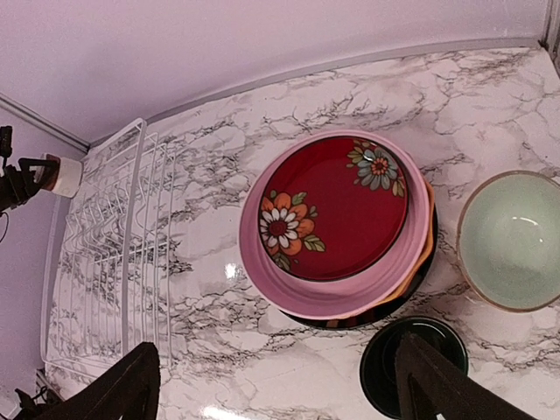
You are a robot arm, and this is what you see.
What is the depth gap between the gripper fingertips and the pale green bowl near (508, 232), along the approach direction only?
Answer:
Approximately 12.3cm.
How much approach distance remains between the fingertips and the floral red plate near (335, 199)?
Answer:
21.5cm or so.
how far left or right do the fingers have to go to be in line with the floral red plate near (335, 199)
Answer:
My estimate is 6.2cm to the right.
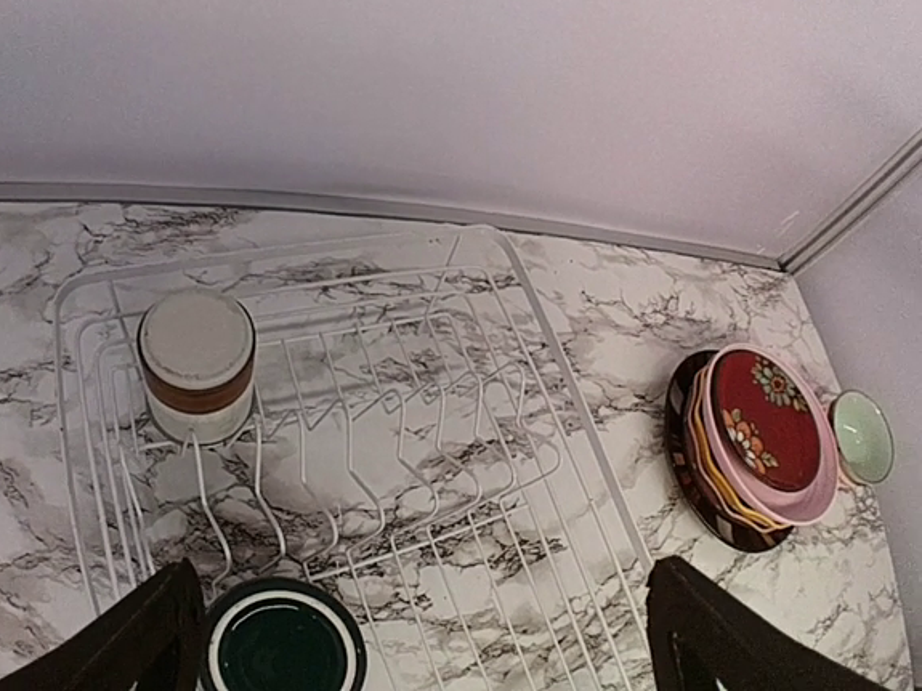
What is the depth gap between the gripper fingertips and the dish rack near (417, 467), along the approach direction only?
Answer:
Approximately 25.6cm.
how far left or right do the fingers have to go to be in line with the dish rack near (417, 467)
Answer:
My estimate is 0.3cm to the left.
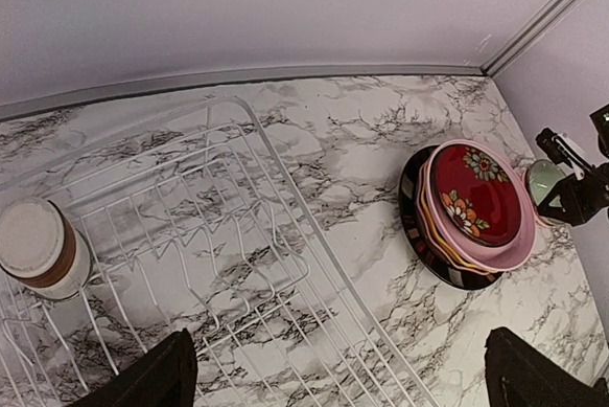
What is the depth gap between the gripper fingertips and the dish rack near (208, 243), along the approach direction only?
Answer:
Approximately 23.1cm.
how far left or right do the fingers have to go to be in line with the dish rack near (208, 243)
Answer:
My estimate is 14.0cm to the left.
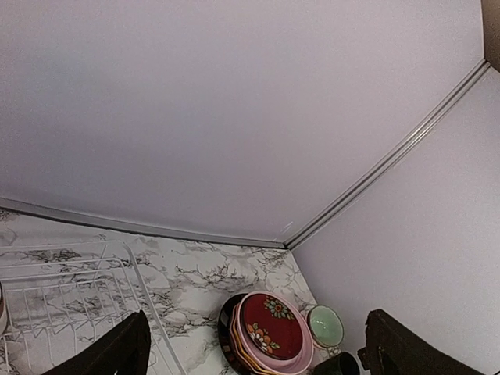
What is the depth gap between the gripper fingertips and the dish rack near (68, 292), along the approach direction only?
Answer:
Approximately 16.8cm.
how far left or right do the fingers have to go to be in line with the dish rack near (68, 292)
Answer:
My estimate is 29.6cm to the left.
